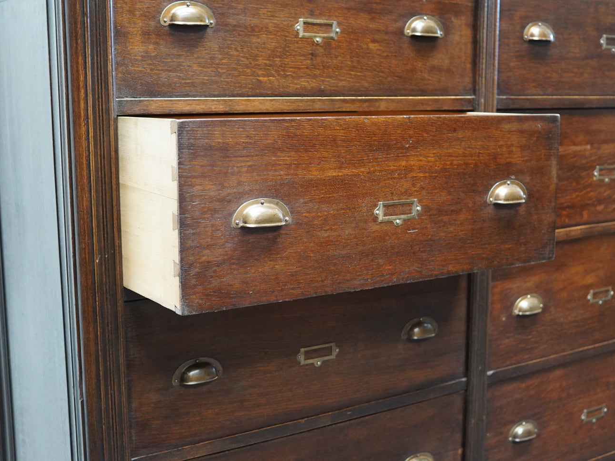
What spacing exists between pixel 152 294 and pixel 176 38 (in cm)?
31

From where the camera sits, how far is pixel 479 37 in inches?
44.5

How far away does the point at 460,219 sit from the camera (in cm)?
93

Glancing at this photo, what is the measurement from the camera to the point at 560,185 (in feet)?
4.17

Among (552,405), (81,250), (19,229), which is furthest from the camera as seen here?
(552,405)

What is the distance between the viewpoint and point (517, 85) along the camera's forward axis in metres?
1.19

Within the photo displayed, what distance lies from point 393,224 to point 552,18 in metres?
0.57

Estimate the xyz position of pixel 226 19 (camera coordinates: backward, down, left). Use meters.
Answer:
(-0.90, -0.26, 0.10)

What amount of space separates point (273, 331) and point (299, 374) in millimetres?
84

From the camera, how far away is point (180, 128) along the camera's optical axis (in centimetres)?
72

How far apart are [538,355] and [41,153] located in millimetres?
921

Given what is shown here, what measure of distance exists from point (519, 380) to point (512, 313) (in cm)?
13

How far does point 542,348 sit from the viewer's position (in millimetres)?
1322

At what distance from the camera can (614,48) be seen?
4.27 ft

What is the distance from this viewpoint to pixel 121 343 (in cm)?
91

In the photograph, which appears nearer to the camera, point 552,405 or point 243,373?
point 243,373

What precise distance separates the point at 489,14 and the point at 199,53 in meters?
0.49

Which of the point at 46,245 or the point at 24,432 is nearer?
the point at 46,245

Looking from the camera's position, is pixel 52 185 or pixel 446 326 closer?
pixel 52 185

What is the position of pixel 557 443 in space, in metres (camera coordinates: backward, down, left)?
(-1.39, 0.41, -0.49)

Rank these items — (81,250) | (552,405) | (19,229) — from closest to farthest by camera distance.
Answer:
1. (81,250)
2. (19,229)
3. (552,405)

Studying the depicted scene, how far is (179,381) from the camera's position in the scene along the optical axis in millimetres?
957

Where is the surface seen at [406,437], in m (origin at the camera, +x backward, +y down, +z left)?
(-1.17, 0.34, -0.16)
